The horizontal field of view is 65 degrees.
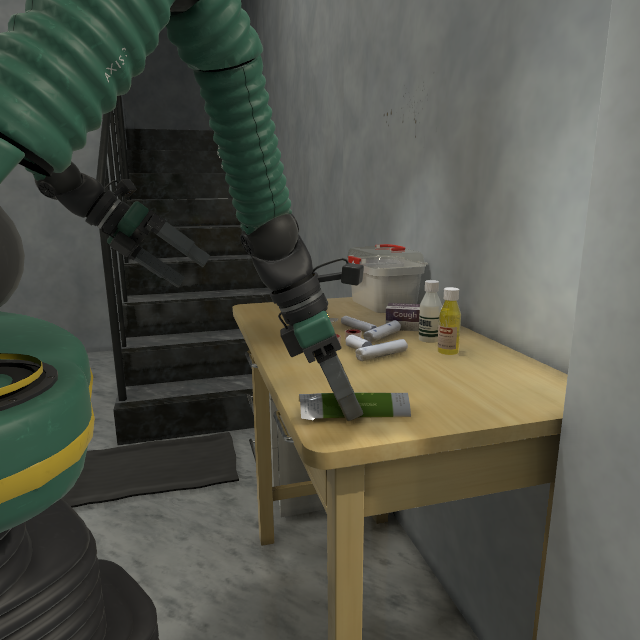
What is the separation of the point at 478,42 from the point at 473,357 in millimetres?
657

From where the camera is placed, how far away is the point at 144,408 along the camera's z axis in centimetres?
218.5

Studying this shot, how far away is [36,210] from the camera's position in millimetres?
3203

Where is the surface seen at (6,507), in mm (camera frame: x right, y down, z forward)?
(-221, 132, 357)

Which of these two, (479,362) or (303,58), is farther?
(303,58)

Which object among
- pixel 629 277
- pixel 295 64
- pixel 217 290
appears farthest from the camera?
pixel 217 290

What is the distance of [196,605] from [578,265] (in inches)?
48.81

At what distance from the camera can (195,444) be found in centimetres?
218.4

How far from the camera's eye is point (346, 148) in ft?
6.230

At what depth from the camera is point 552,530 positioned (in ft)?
2.413

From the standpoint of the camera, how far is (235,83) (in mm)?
500

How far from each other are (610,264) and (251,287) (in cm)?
249.5

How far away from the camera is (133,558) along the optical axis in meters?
1.514

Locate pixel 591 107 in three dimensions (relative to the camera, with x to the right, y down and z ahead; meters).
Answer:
(0.421, -0.330, 0.785)

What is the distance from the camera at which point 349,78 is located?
181.3 centimetres

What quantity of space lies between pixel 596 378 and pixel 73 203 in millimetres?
830

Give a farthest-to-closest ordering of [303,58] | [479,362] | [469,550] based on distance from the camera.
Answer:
[303,58] > [469,550] > [479,362]

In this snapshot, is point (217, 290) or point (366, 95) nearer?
point (366, 95)

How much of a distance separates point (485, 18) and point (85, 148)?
286.8cm

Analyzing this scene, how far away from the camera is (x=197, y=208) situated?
328.9 cm

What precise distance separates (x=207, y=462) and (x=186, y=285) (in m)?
1.177

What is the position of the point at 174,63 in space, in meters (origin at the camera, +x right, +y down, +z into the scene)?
(-1.345, -2.370, 4.678)
